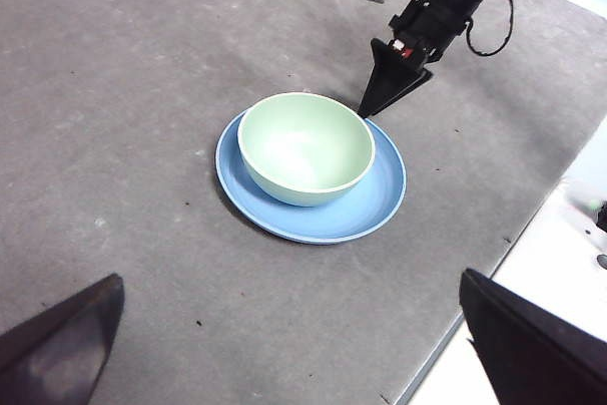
<question>so is the bowl at 307,146 within 200 millimeters of the fingertips in a straight line or what?</question>
<answer>no</answer>
<question>Assuming the gripper stays put, which way should the plate at 367,210 be moved to align with it? Answer left or right.</question>
<answer>left</answer>
<question>From the plate at 367,210, is the bowl at 307,146 down or up in the frame?</question>
<answer>up</answer>
